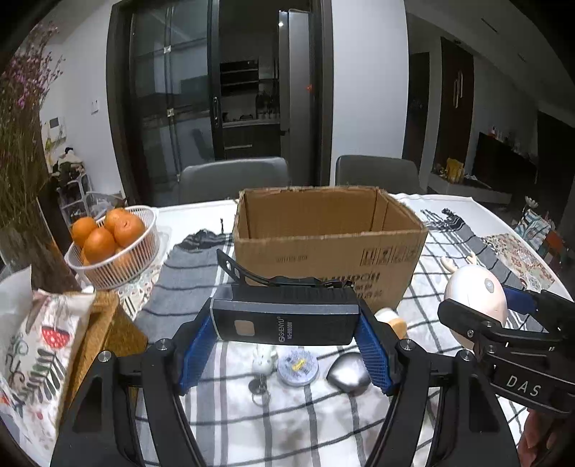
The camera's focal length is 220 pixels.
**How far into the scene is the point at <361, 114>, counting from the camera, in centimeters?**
123.7 cm.

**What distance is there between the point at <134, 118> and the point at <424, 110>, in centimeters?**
320.7 cm.

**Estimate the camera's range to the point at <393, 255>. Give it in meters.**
0.230 m.

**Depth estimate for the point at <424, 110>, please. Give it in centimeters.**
209.0 cm.

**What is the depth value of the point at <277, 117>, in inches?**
118.3 in.

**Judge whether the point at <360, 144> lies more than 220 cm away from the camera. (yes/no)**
No.

